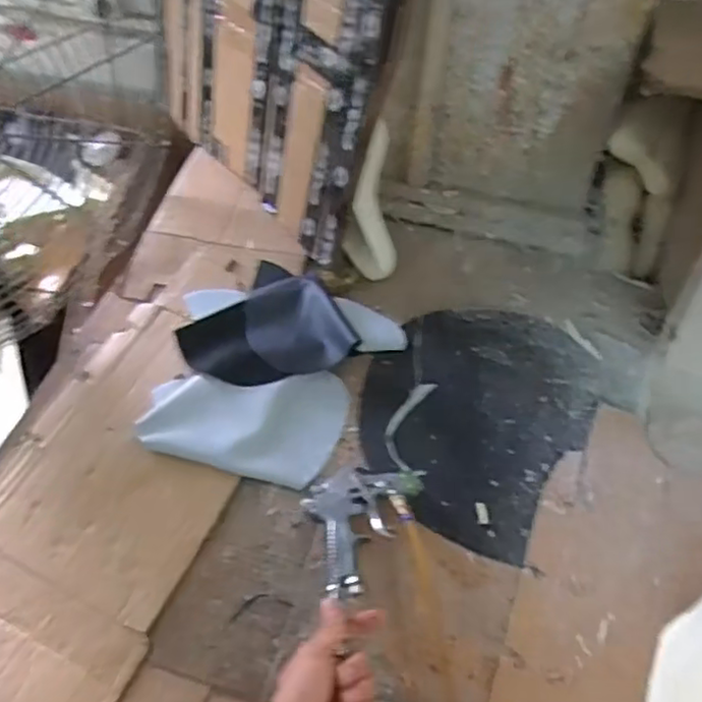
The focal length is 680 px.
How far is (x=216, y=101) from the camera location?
1.081 meters

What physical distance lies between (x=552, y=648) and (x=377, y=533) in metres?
0.216

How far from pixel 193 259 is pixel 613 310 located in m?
0.613

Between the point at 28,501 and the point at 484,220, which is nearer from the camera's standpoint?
the point at 28,501

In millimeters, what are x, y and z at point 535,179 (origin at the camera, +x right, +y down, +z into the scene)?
(266, -246, 972)

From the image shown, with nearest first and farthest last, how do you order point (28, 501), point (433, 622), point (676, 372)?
point (433, 622)
point (28, 501)
point (676, 372)

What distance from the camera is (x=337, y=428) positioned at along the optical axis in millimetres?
834

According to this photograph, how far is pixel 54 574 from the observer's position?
731mm

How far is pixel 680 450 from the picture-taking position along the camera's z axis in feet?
2.694

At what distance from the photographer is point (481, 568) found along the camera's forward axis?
74.8 cm

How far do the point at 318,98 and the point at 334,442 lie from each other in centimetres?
44.4

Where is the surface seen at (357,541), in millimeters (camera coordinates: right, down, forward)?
(7, 202, 718)

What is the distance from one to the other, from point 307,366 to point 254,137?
0.387 m

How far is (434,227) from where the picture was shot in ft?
3.458

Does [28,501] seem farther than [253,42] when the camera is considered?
No

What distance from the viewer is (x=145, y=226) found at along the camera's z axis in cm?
103.6

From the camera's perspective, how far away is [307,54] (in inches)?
34.60

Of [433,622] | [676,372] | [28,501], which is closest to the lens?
[433,622]

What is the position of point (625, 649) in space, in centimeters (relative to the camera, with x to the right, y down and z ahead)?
(28.4, 30.9, 70.0)

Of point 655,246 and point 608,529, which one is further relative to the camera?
point 655,246

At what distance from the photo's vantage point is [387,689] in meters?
0.674

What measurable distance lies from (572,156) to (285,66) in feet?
1.351

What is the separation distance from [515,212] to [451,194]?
0.099 metres
